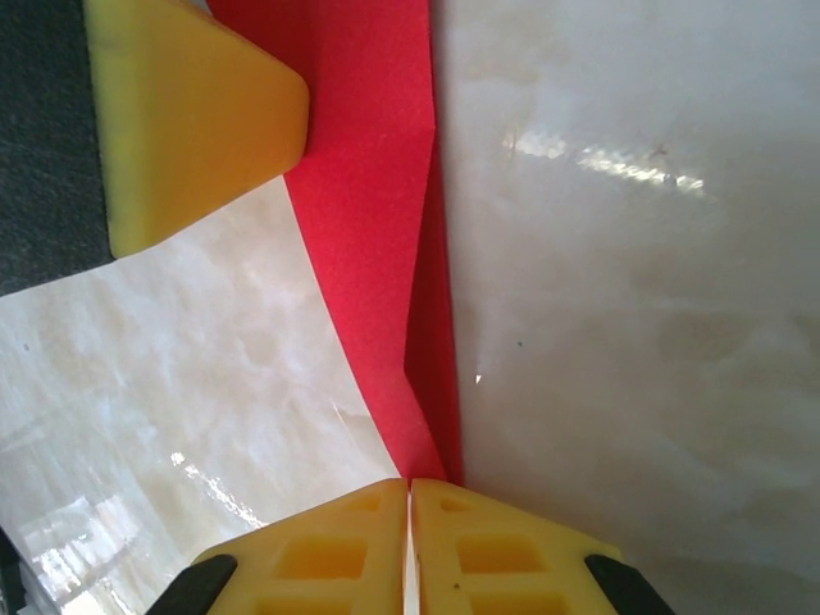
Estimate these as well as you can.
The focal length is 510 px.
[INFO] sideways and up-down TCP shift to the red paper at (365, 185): Left: 0.8 cm, then up: 5.5 cm.
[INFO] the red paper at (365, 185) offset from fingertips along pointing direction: 1.6 cm.
